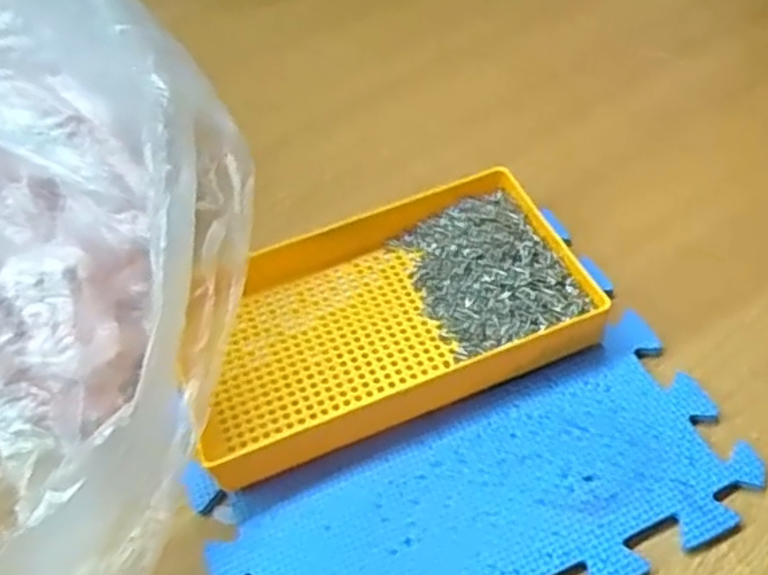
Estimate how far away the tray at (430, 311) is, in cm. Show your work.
Edge pixels: (198, 464), (610, 297)
Physical size ≈ 27.2 cm
Apparent size = √((610 − 198)² + (464 − 297)²) = 445 px
Focal length ≈ 790 px
Distance = focal length × physical size ÷ apparent size = 790 × 27.2 ÷ 445 = 48.3 cm
